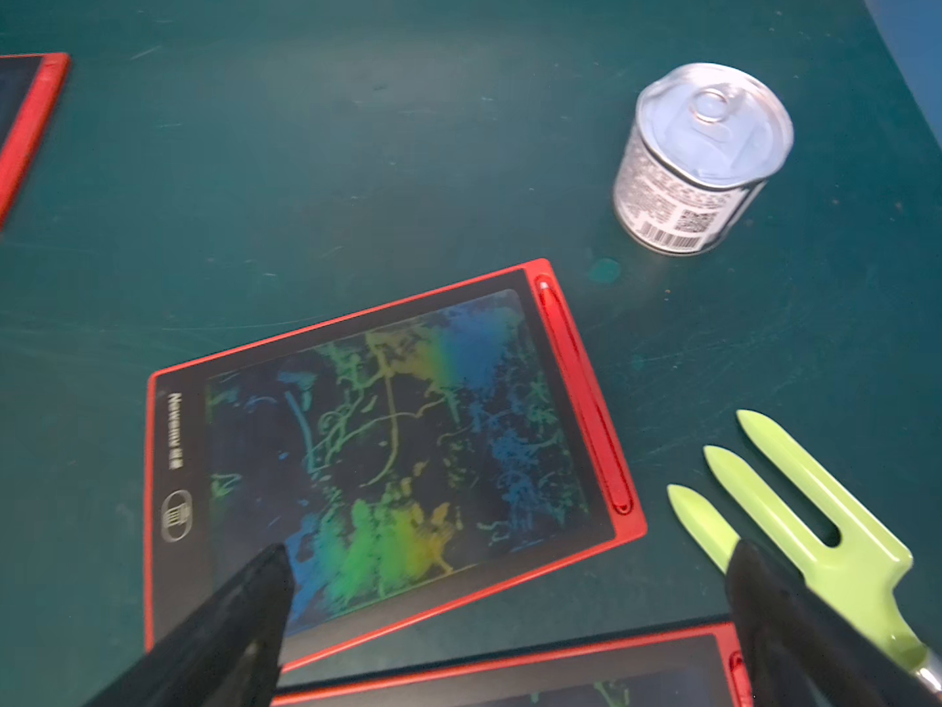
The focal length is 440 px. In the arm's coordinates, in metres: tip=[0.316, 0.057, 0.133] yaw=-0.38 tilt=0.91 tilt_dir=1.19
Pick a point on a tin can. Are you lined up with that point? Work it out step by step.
Tin can: pixel (702, 158)
Where the gripper would land if lowered vertically: (500, 560)
Error right in the image ≈ 0.101 m
Error up in the image ≈ 0.172 m
Image right, in the arm's axes = (cos(yaw), sin(yaw)) = (cos(-0.38), sin(-0.38)) = (0.929, -0.371)
Image up, in the arm's axes = (-sin(yaw), cos(yaw)) = (0.371, 0.929)
Move = error right * image right + error up * image up = 0.101 * (0.929, -0.371) + 0.172 * (0.371, 0.929) = (0.158, 0.122) m
New position = tip + move = (0.316, 0.057) + (0.158, 0.122) = (0.474, 0.179) m
Length of the move = sqrt(0.158^2 + 0.122^2) = 0.200 m
Lined up (within 0.02 m)? 0.200 >= 0.02, so no
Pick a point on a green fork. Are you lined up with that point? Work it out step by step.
Green fork: pixel (856, 582)
Where the gripper would land if lowered vertically: (500, 560)
Error right in the image ≈ 0.164 m
Error up in the image ≈ -0.008 m
Image right, in the arm's axes = (cos(yaw), sin(yaw)) = (cos(-0.38), sin(-0.38)) = (0.929, -0.371)
Image up, in the arm's axes = (-sin(yaw), cos(yaw)) = (0.371, 0.929)
Move = error right * image right + error up * image up = 0.164 * (0.929, -0.371) + (-0.008) * (0.371, 0.929) = (0.149, -0.068) m
New position = tip + move = (0.316, 0.057) + (0.149, -0.068) = (0.465, -0.011) m
Length of the move = sqrt(0.149^2 + (-0.068)^2) = 0.164 m
Lined up (within 0.02 m)? 0.164 >= 0.02, so no
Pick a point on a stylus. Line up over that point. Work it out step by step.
Stylus: pixel (586, 397)
Where the gripper would land if lowered vertically: (500, 560)
Error right in the image ≈ 0.046 m
Error up in the image ≈ 0.074 m
Image right, in the arm's axes = (cos(yaw), sin(yaw)) = (cos(-0.38), sin(-0.38)) = (0.929, -0.371)
Image up, in the arm's axes = (-sin(yaw), cos(yaw)) = (0.371, 0.929)
Move = error right * image right + error up * image up = 0.046 * (0.929, -0.371) + 0.074 * (0.371, 0.929) = (0.070, 0.052) m
New position = tip + move = (0.316, 0.057) + (0.070, 0.052) = (0.386, 0.109) m
Length of the move = sqrt(0.070^2 + 0.052^2) = 0.087 m
Lined up to begin with (within 0.02 m)? 0.087 >= 0.02, so no
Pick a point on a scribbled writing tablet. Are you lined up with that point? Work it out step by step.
Scribbled writing tablet: pixel (386, 445)
Where the gripper would land if lowered vertically: (500, 560)
Error right in the image ≈ -0.060 m
Error up in the image ≈ 0.050 m
Image right, in the arm's axes = (cos(yaw), sin(yaw)) = (cos(-0.38), sin(-0.38)) = (0.929, -0.371)
Image up, in the arm's axes = (-sin(yaw), cos(yaw)) = (0.371, 0.929)
Move = error right * image right + error up * image up = -0.060 * (0.929, -0.371) + 0.050 * (0.371, 0.929) = (-0.037, 0.069) m
New position = tip + move = (0.316, 0.057) + (-0.037, 0.069) = (0.279, 0.126) m
Length of the move = sqrt((-0.037)^2 + 0.069^2) = 0.078 m
Lined up (within 0.02 m)? 0.078 >= 0.02, so no
